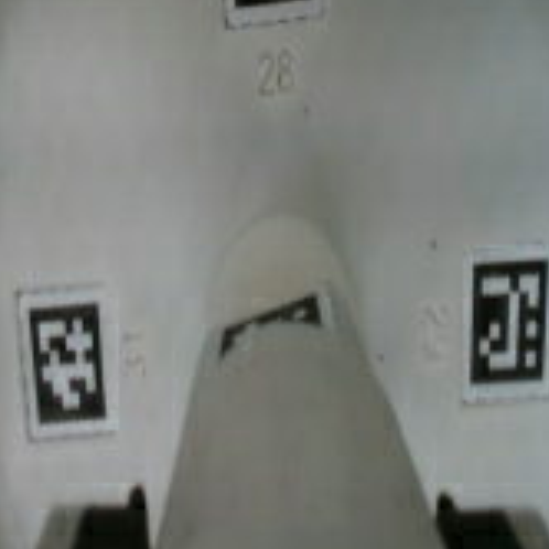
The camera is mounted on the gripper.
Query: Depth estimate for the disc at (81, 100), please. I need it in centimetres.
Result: 13.8
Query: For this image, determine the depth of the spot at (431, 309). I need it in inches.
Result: 5.8
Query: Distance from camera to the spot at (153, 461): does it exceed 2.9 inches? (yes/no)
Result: yes
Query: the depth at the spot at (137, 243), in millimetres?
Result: 144
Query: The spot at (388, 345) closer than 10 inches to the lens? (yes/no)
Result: yes
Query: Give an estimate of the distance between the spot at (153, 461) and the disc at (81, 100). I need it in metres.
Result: 0.061
